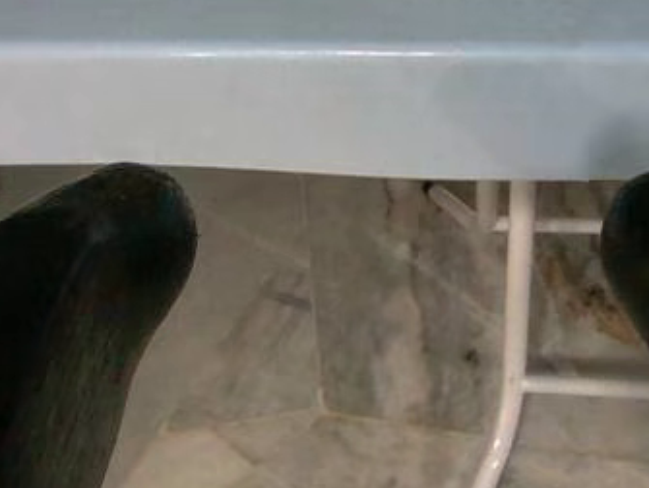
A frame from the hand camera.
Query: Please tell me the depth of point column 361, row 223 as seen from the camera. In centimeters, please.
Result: Roughly 114.5 centimeters from the viewpoint.
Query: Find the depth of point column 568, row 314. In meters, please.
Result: Approximately 0.978 meters.
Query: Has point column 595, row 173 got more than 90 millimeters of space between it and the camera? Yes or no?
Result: Yes.
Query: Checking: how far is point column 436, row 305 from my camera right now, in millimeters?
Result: 1032 millimeters, roughly.
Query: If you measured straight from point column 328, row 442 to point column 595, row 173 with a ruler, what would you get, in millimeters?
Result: They're about 784 millimeters apart.
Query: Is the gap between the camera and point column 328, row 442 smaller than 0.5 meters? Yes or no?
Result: No.
